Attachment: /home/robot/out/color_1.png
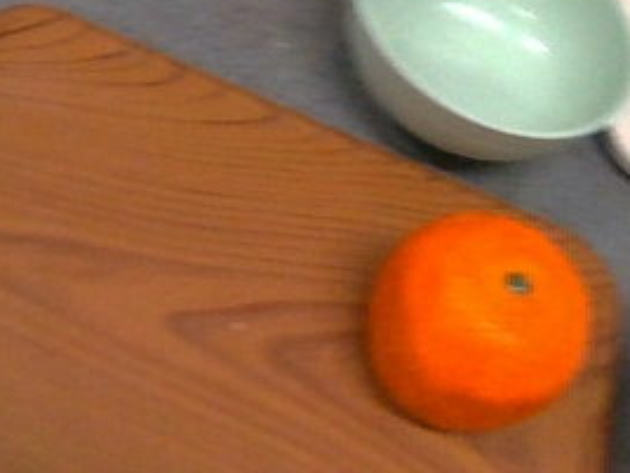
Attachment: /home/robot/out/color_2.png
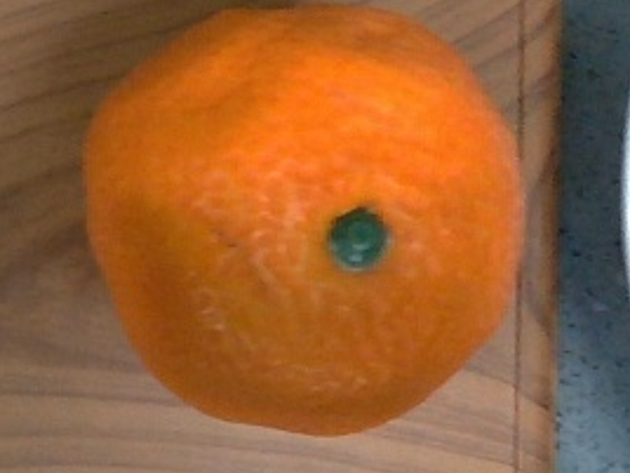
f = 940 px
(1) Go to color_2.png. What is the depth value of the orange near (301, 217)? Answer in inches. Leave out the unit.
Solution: 5.1
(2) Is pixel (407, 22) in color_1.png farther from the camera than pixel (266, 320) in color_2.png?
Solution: yes
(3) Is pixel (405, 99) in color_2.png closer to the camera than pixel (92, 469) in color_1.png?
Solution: yes
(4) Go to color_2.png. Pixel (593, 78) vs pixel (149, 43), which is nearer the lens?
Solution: pixel (149, 43)
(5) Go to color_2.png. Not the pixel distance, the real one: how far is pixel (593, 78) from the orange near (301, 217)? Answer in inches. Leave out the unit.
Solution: 5.2
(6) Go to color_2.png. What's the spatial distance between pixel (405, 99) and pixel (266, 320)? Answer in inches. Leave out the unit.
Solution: 1.5
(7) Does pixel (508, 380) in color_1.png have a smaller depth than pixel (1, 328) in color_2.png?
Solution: no
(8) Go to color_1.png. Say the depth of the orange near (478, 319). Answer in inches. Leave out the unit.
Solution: 12.4
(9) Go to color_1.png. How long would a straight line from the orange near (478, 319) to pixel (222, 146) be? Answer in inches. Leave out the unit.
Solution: 5.5
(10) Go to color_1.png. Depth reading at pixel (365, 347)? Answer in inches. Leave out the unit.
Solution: 14.7
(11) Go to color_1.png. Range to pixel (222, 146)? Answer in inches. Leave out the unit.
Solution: 15.6
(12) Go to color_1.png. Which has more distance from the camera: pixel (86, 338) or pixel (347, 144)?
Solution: pixel (347, 144)
